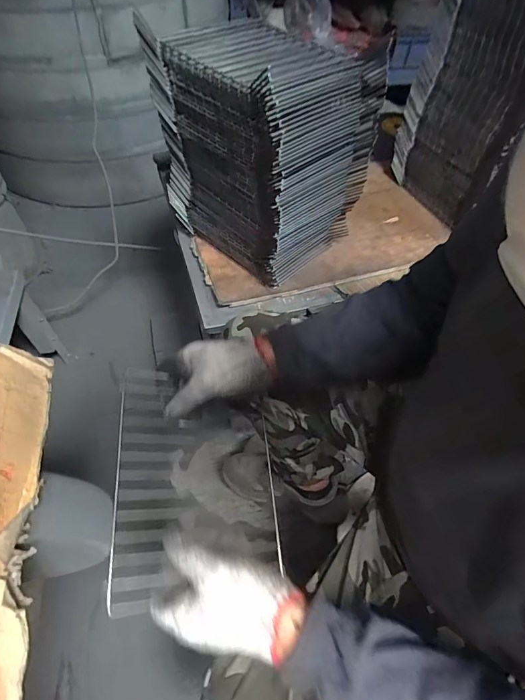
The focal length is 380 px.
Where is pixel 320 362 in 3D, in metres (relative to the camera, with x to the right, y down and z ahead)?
(0.071, 0.016, 0.474)

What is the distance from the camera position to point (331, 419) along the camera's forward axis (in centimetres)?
58.8

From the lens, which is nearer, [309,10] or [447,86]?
[447,86]

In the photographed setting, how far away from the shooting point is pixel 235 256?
741 millimetres

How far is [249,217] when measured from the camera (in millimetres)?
650

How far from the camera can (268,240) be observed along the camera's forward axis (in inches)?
24.69

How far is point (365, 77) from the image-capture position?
0.585m

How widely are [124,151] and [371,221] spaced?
1.042m

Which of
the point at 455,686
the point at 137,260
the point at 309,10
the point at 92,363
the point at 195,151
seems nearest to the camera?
the point at 455,686

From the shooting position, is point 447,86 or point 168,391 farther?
point 447,86

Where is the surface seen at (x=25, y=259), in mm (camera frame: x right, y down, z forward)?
(-804, -307, 1276)

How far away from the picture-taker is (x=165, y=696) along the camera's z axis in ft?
2.348

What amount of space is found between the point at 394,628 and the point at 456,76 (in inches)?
37.49

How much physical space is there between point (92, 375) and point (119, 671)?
75.7 centimetres

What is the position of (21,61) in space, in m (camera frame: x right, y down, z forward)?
(-0.726, -0.865, 1.142)

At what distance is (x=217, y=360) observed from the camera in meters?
0.442

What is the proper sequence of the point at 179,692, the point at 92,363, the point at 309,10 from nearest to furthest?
the point at 179,692
the point at 92,363
the point at 309,10

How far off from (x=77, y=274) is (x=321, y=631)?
4.738 feet

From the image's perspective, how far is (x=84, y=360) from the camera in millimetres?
1170

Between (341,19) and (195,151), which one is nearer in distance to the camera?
(195,151)

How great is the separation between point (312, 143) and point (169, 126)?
249mm

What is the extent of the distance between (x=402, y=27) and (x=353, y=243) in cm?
201.5

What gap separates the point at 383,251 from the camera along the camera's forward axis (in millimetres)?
822
